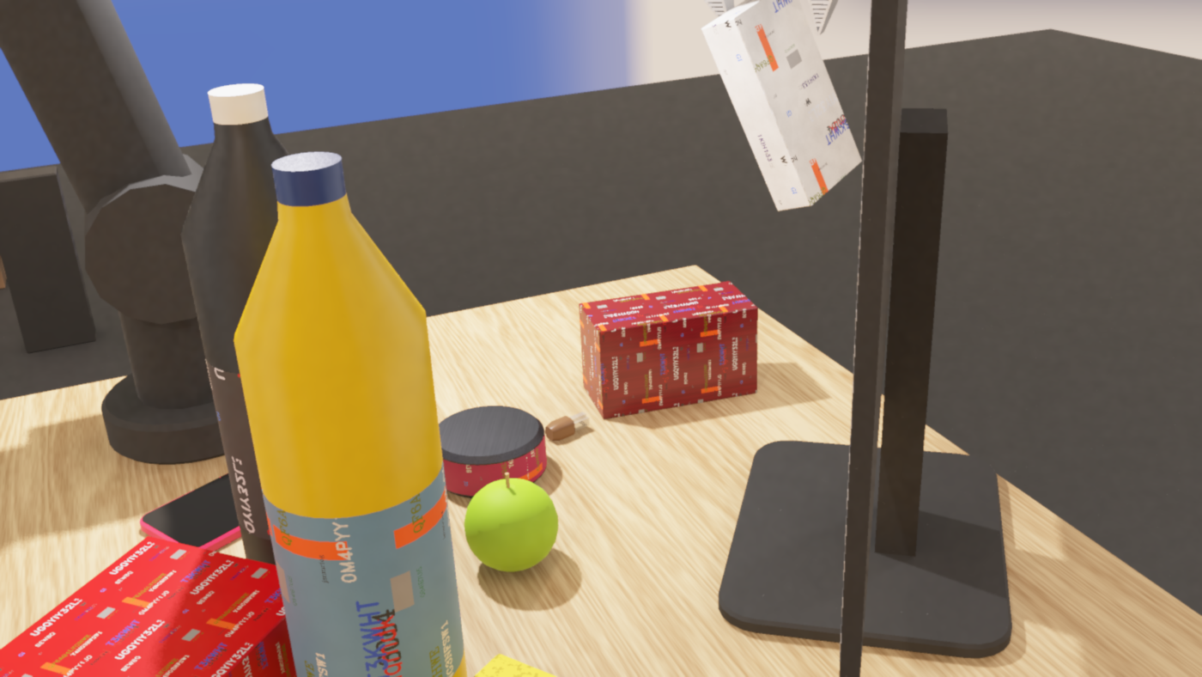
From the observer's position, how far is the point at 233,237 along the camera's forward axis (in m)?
0.657

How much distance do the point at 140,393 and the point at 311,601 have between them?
17.06 inches

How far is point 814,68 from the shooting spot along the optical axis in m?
1.067

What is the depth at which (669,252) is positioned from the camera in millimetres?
3509

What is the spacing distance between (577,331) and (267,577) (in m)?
0.488

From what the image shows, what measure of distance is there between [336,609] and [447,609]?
0.060 m

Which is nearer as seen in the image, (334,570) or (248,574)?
(334,570)

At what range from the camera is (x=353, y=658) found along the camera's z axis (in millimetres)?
577

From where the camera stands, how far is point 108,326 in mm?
3177

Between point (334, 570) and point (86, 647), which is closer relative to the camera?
point (334, 570)

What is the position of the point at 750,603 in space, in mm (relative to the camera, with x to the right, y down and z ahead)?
(89, 158, 707)

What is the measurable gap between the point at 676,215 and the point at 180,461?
3006 mm

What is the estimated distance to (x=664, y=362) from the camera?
941 millimetres

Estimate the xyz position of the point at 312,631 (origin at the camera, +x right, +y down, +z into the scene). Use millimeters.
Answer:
(-140, 142, 577)

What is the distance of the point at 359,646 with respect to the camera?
1.884 ft

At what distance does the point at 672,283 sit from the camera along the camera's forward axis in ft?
3.963

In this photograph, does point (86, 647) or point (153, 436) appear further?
point (153, 436)
